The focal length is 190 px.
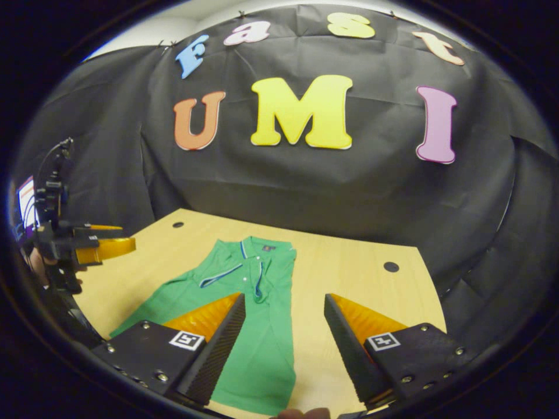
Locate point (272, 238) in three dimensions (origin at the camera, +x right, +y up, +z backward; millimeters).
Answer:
(-26, -117, -654)

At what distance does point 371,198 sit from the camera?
22.56 inches

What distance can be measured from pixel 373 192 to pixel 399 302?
0.400 m

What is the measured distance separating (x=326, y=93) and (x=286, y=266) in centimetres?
64.1

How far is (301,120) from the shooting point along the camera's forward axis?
0.561m

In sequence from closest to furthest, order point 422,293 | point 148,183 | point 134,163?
point 422,293 < point 134,163 < point 148,183

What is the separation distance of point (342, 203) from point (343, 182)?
3.33 inches

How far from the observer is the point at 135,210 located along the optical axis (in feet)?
2.451

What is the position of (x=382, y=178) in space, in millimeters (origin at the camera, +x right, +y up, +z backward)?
(336, 117, -534)

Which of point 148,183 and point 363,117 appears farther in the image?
point 148,183

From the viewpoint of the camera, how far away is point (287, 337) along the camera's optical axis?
0.275 meters

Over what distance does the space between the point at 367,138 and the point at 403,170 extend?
16.8cm

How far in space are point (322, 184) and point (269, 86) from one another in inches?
18.58

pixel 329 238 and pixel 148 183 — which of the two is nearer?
pixel 329 238

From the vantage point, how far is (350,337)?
7.2cm

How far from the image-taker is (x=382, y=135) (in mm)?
483

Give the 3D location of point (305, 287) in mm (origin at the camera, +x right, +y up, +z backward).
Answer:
(64, -216, -414)

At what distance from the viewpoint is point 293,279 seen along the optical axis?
17.45 inches

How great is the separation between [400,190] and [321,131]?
13.61 inches

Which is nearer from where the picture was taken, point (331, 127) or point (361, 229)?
point (331, 127)

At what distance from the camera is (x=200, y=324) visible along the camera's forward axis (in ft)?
0.281

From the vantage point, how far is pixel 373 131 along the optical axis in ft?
1.611

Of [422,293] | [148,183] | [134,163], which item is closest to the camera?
[422,293]
